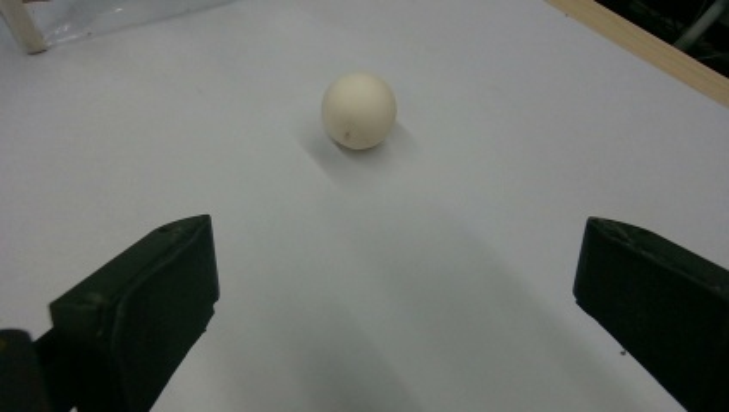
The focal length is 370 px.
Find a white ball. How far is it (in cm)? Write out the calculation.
Pixel: (358, 105)
Edges: (359, 72), (359, 148)
Size in pixels = 148 - 72 = 76 px
Real size ≈ 3.8 cm
Distance from the camera = focal length * real size / size in pixels = 370 * 3.8 / 76 = 18.5 cm
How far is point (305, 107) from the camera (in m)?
0.222
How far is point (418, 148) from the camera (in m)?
0.215
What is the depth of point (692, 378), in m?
0.066
